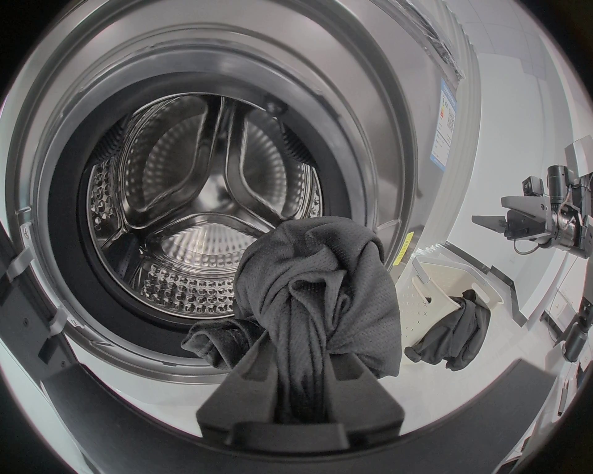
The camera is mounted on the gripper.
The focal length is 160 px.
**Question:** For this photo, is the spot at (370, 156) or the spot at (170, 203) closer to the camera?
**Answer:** the spot at (370, 156)

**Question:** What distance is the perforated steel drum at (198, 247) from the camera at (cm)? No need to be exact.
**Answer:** 42 cm

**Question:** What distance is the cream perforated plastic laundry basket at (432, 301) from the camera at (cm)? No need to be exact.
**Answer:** 35 cm

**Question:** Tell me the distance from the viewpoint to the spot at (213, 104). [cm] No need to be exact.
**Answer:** 26 cm

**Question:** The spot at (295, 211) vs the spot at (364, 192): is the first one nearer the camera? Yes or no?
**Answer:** no

